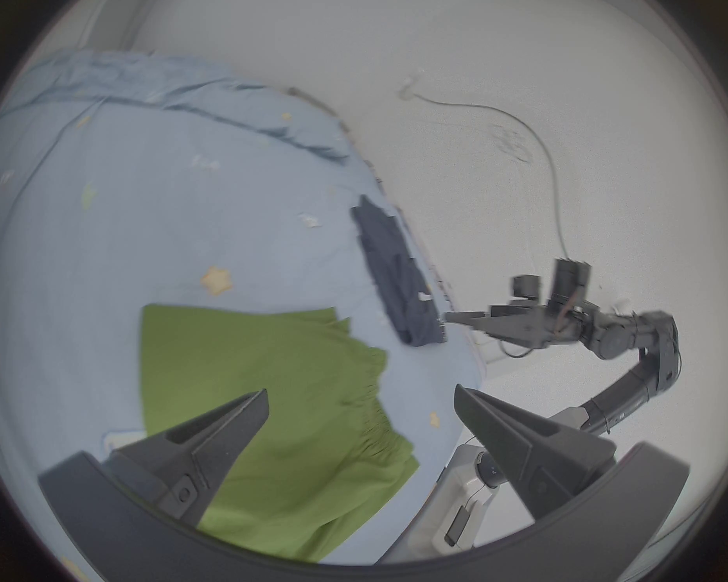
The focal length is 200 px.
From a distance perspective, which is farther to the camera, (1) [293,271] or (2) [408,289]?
(2) [408,289]

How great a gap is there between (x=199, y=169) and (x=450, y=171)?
83.6cm

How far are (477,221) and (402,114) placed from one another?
693mm

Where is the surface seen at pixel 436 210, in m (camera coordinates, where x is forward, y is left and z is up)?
(0.777, -0.298, 0.331)

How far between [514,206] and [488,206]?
3.78 inches

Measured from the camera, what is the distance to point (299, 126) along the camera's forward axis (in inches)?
19.76

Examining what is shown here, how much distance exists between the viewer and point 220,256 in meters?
0.224

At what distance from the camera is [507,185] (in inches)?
23.25

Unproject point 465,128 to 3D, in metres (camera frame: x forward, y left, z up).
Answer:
(0.652, -0.427, 0.682)

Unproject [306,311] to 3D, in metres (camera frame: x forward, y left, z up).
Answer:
(0.281, 0.081, -0.029)

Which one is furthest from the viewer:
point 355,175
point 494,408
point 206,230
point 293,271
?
point 355,175

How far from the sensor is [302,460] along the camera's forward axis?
0.171m

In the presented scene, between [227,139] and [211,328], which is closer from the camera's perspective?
[211,328]

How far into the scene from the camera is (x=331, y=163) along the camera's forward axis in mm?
632

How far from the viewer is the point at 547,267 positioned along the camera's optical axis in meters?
0.538

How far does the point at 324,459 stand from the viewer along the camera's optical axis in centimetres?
18.5

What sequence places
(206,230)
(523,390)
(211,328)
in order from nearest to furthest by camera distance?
(211,328) → (206,230) → (523,390)

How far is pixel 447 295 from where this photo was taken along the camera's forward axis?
755 millimetres

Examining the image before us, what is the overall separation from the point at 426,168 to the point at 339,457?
985mm

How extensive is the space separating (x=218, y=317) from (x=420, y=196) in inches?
34.27

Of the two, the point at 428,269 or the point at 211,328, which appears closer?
the point at 211,328

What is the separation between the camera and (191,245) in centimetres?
20.0

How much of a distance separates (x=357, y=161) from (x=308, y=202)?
1.959 ft
